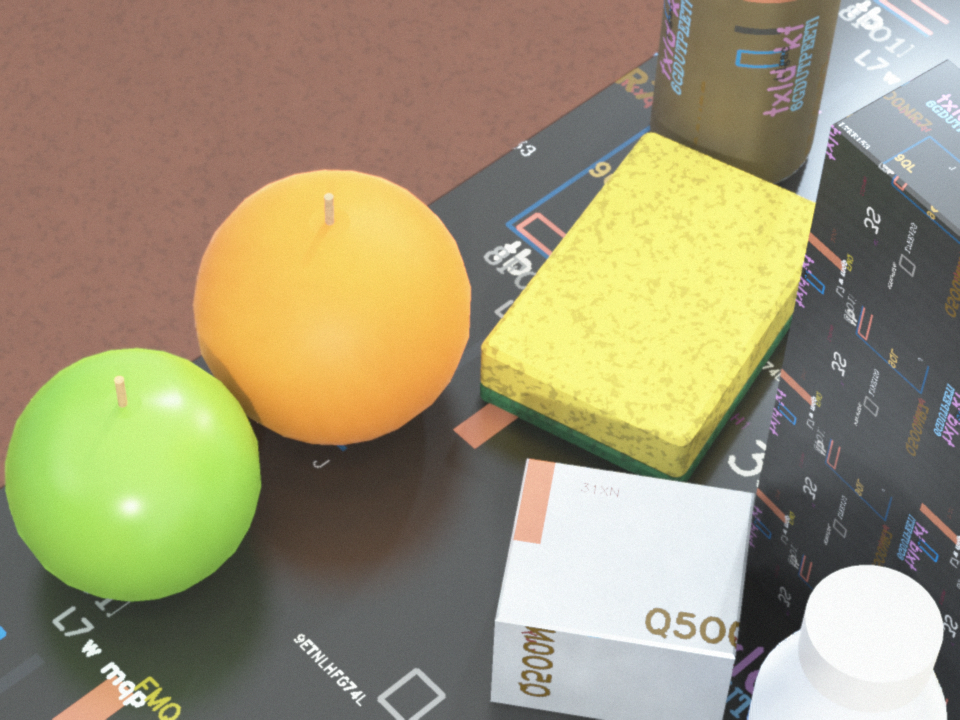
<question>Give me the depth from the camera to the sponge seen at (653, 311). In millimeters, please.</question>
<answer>The camera's distance to the sponge seen at (653, 311) comes out to 681 mm.</answer>
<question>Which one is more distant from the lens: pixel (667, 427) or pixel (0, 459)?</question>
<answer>Given pixel (667, 427) and pixel (0, 459), the farther one from the lens is pixel (0, 459).</answer>
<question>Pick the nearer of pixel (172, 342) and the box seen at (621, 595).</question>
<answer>Checking pixel (172, 342) against the box seen at (621, 595), the one with less depth is the box seen at (621, 595).</answer>
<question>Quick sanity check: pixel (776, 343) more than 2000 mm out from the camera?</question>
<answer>No</answer>
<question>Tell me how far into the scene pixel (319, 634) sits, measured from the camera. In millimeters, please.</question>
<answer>Pixel (319, 634) sits 638 mm from the camera.</answer>
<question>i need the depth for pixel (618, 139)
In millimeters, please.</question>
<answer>The camera's distance to pixel (618, 139) comes out to 758 mm.</answer>
